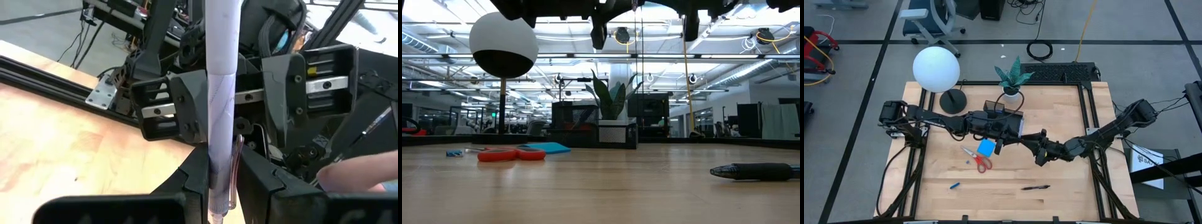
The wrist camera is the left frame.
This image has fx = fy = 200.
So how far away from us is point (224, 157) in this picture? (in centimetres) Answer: 8.8 centimetres
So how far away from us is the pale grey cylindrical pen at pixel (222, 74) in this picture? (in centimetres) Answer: 7.5 centimetres
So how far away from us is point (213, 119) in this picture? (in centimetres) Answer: 8.3 centimetres
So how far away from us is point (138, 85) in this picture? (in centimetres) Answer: 18.0 centimetres
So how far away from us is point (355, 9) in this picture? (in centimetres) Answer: 43.4 centimetres
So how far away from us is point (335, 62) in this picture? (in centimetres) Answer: 15.5 centimetres
